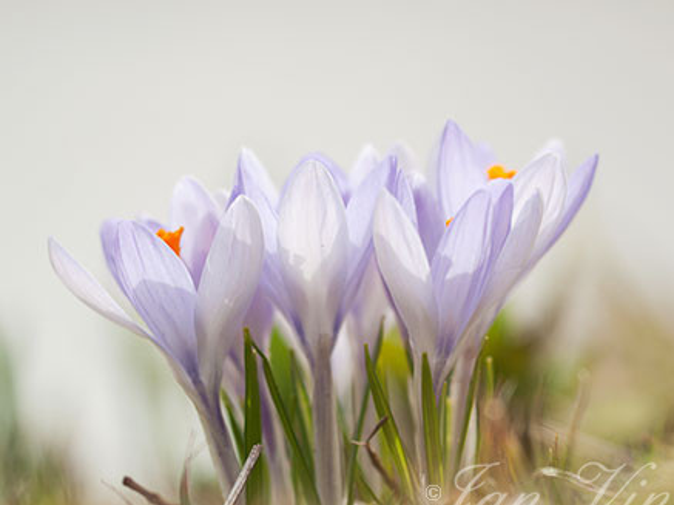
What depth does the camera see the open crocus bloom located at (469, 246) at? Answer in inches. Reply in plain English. The open crocus bloom located at (469, 246) appears at a camera distance of 10.4 in.
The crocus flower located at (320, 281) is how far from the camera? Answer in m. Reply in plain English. The distance between the lens and the crocus flower located at (320, 281) is 0.271 m.
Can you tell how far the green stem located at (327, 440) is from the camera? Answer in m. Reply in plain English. Along the camera's viewing axis, the green stem located at (327, 440) is 0.280 m out.
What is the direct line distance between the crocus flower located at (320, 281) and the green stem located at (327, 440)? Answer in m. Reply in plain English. A straight line from the crocus flower located at (320, 281) to the green stem located at (327, 440) would be 0.039 m long.
